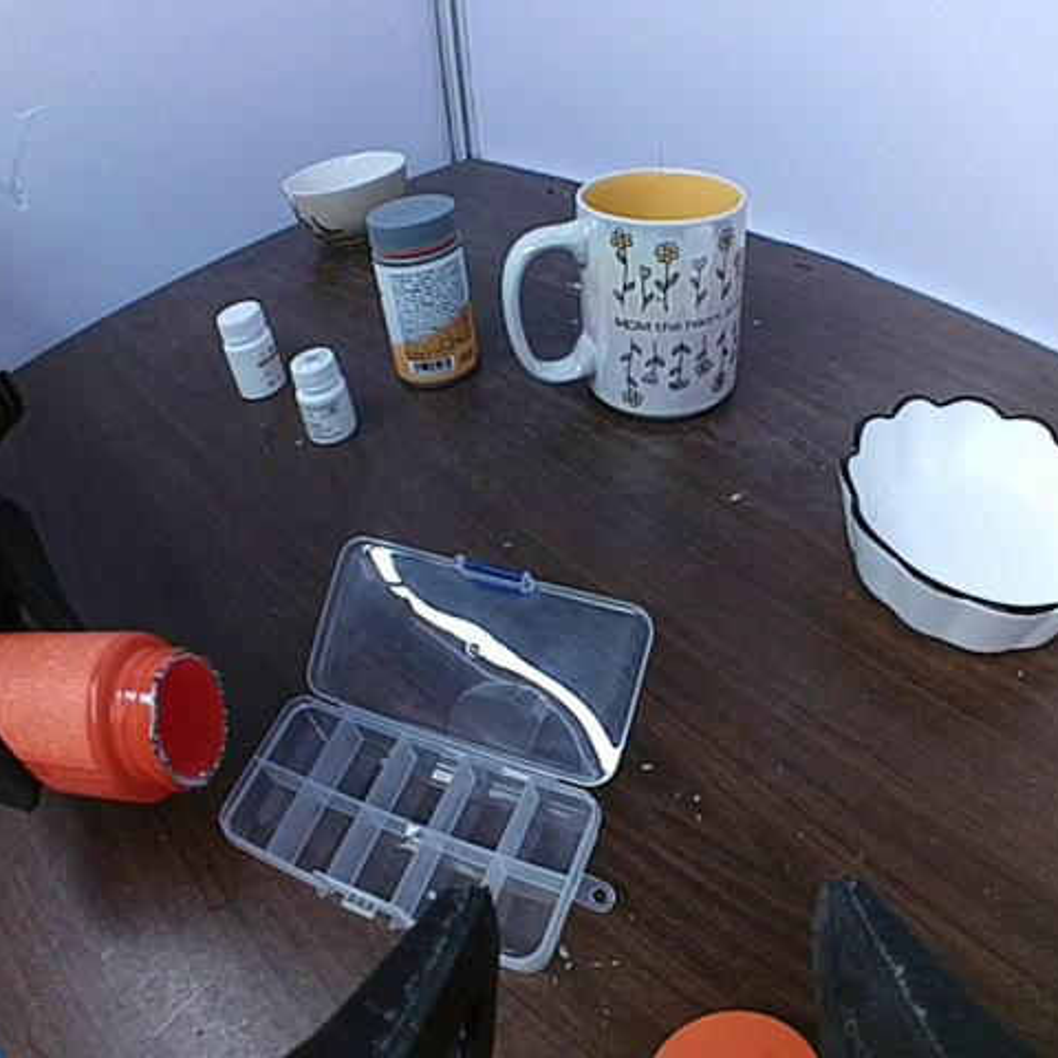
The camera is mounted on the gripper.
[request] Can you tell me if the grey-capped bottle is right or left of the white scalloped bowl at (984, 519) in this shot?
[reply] left
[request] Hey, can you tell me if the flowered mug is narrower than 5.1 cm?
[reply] no
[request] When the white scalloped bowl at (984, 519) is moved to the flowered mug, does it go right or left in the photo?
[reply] left
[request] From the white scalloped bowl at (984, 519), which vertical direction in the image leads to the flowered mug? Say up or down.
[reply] up
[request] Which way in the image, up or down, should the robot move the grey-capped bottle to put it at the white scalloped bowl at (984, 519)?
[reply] down
